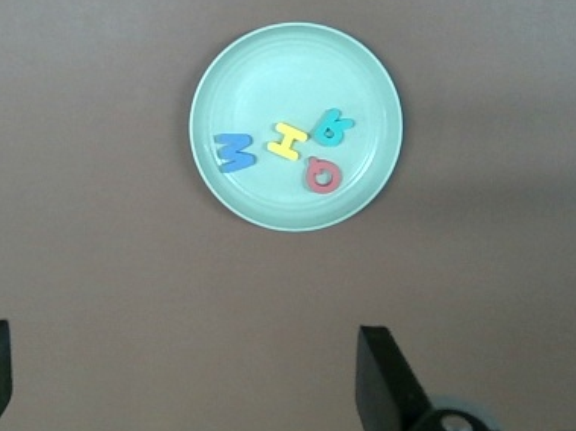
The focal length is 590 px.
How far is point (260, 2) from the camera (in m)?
0.565
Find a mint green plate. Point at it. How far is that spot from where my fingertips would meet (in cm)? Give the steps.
Where the fingertips would meet: pixel (185, 354), depth ≈ 16.4 cm
Mint green plate: pixel (303, 76), depth ≈ 56.8 cm
Forward = object depth − fingertip depth = 56.8 − 16.4 = 40.4 cm
Right of the fingertips ≈ 8.8 cm
Down from the fingertips ≈ -11.6 cm
Total distance = √(forward² + right² + down²) = √(40.4² + 8.8² + (-11.6)²) = 42.9 cm
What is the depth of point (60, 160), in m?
0.601
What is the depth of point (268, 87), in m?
0.572
